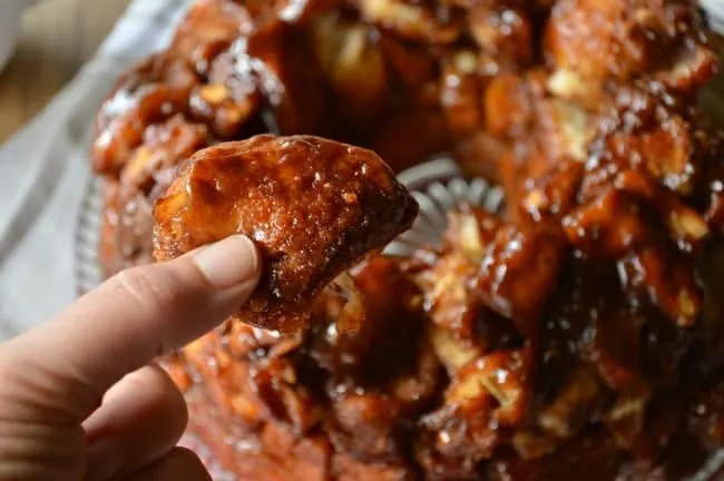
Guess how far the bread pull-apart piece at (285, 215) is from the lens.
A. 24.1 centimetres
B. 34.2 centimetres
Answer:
B
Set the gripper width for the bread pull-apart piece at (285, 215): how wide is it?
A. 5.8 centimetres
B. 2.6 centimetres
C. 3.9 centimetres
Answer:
A
